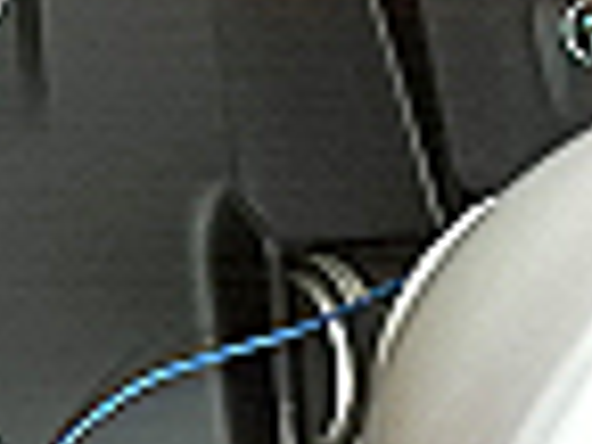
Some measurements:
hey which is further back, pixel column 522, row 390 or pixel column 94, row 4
Pixel column 94, row 4
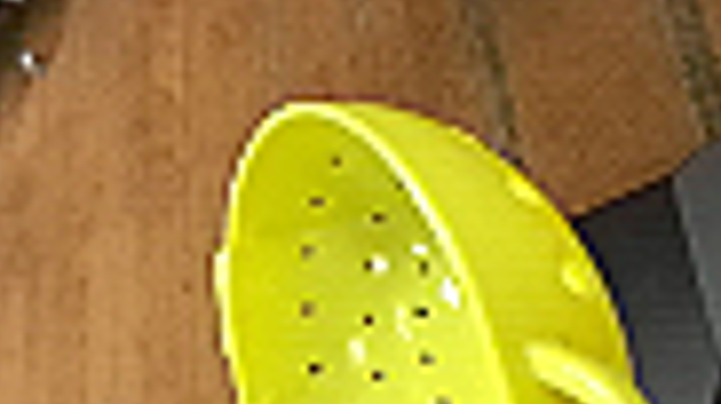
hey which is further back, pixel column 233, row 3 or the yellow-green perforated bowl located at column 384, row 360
Pixel column 233, row 3
